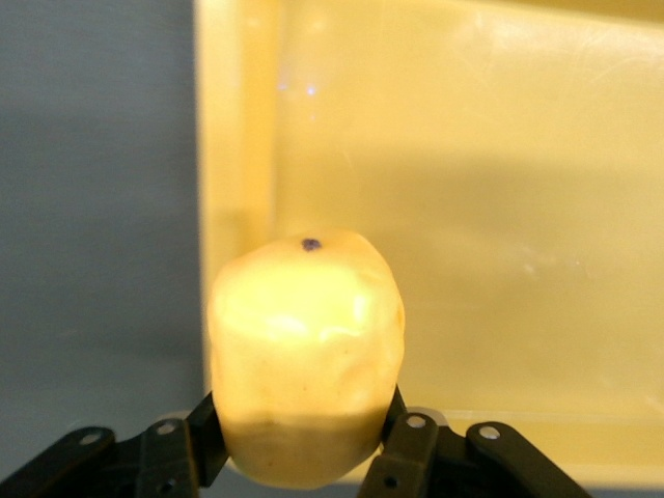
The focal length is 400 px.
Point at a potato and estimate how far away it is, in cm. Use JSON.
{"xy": [305, 362], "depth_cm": 9.9}
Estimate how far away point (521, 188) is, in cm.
18.4
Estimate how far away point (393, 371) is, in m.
0.117
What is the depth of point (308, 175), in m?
0.176
